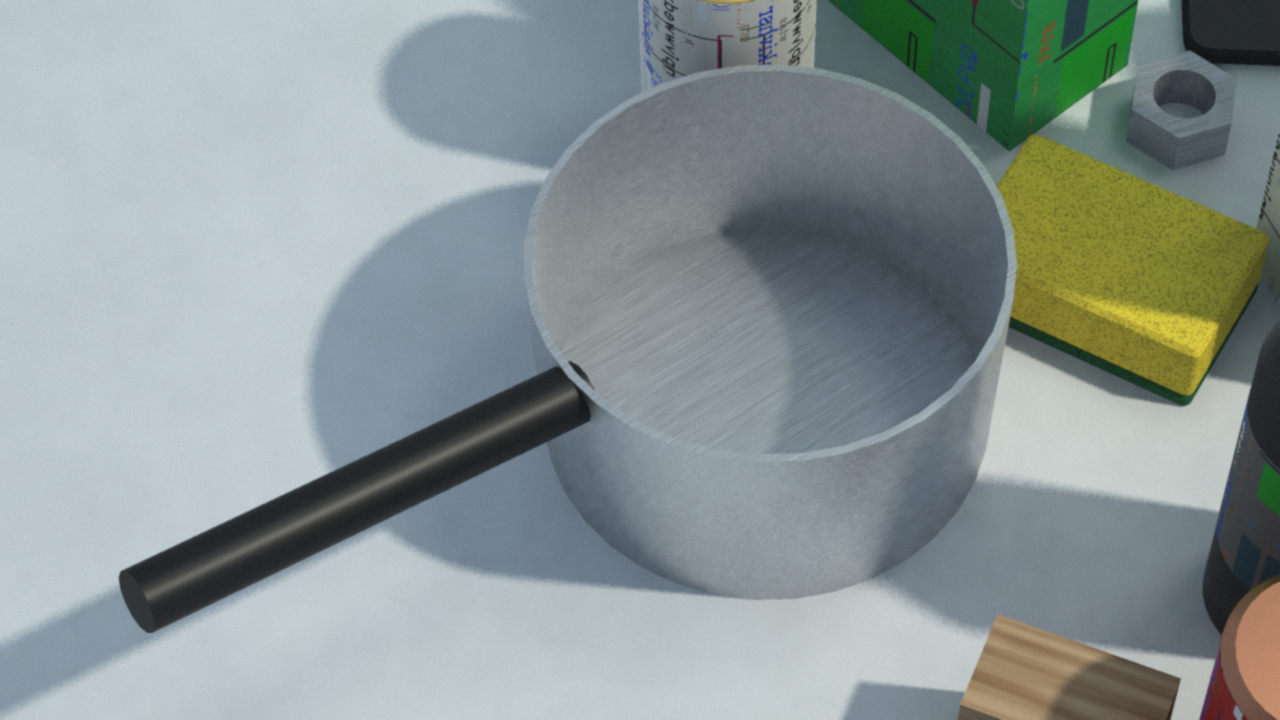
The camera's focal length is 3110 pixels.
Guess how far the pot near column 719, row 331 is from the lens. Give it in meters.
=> Approx. 1.164 m
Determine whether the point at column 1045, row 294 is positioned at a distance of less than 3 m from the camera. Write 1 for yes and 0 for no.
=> 1
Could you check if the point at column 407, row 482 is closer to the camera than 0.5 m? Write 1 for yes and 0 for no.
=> 0
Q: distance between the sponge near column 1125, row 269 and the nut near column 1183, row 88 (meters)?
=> Approx. 0.114 m
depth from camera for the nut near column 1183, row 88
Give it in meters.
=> Approx. 1.219 m
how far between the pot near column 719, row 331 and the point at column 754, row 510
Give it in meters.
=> Approx. 0.130 m
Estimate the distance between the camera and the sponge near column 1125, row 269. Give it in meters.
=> Approx. 1.139 m
